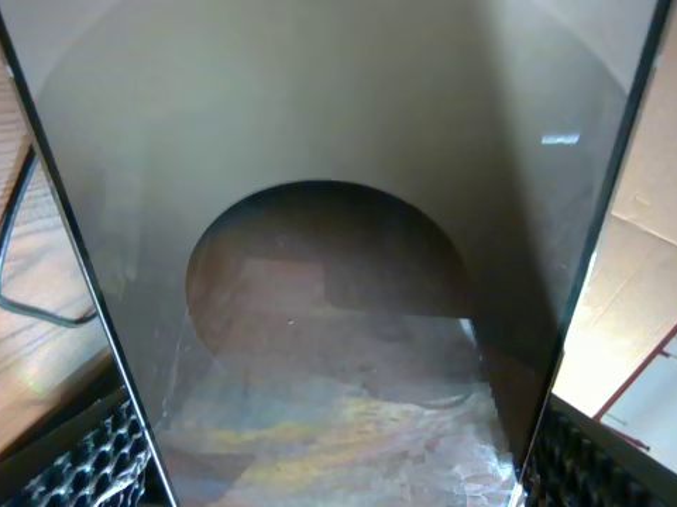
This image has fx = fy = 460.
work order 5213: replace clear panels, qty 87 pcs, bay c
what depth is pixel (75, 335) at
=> About 0.387 metres from the camera.
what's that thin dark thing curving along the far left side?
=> a black cable
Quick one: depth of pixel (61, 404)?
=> Looks like 0.425 metres.
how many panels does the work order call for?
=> 87 pcs
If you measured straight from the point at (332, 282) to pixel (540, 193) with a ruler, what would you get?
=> 0.035 metres
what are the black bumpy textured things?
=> they look like the textured pads on the gripper's fingers.
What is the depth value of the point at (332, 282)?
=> I'd say 0.077 metres.
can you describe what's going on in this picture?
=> a dark-edged, see-through panel fills most of the view, with a big rounded dark shape and some shiny, crinkled-looking material showing in it. black textured gripper pads sit at the bottom left and right corners. behind it there's a wood-grain surface with a cable on the left and a tan, cardboard-looking surface on the right.
